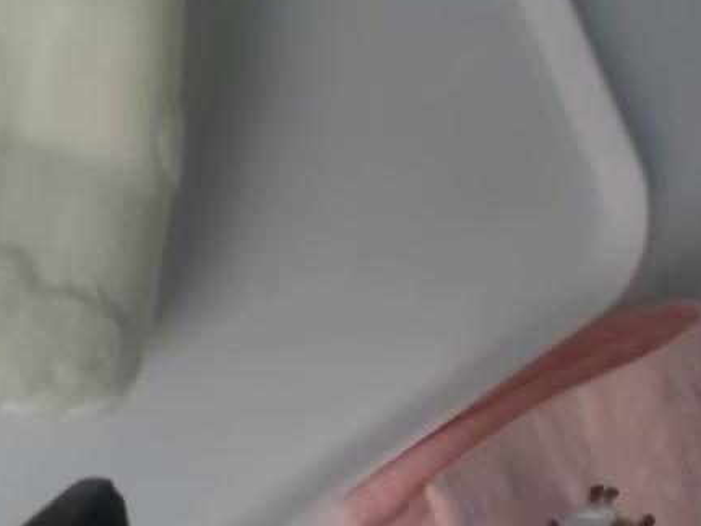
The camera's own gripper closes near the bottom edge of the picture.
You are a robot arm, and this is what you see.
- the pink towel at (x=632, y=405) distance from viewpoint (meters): 0.28
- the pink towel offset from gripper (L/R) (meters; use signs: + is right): 0.06
